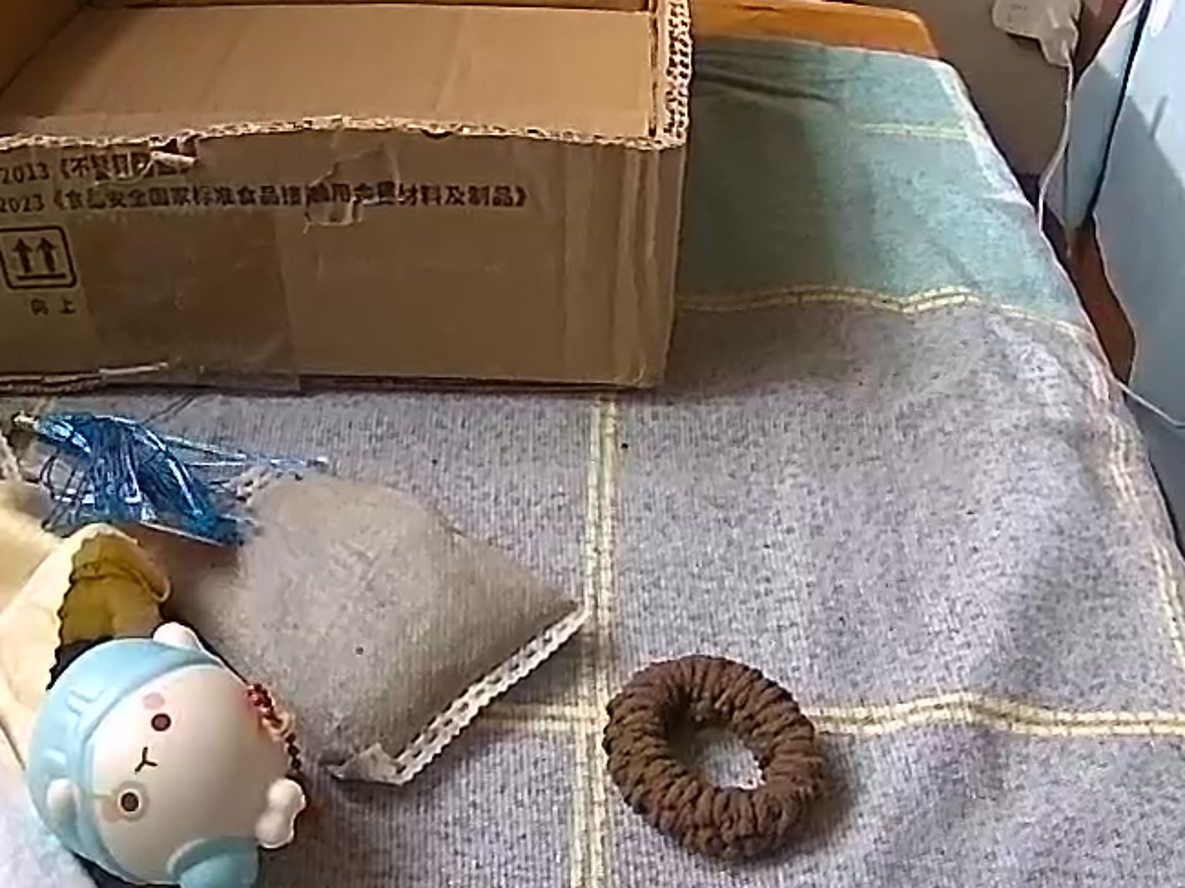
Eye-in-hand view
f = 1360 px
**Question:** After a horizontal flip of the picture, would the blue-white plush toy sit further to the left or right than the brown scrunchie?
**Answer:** Right

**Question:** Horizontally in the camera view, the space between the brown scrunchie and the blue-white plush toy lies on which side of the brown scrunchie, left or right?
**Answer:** Left

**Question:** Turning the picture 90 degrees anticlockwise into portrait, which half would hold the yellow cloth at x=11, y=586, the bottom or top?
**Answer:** Bottom

